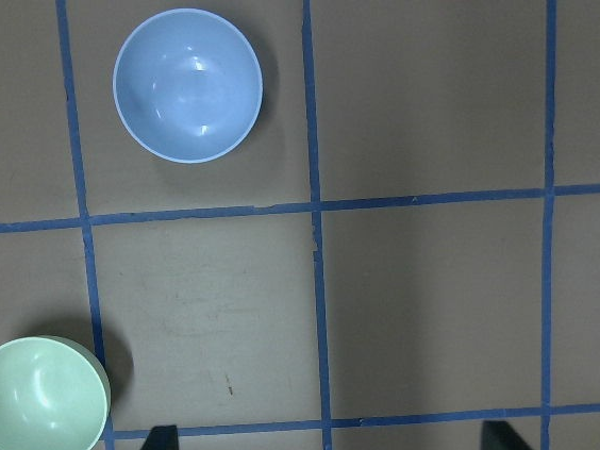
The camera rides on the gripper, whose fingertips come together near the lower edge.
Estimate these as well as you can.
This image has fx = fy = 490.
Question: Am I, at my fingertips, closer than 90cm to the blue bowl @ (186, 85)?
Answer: yes

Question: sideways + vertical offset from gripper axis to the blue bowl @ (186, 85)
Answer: left by 11.5cm and up by 18.8cm

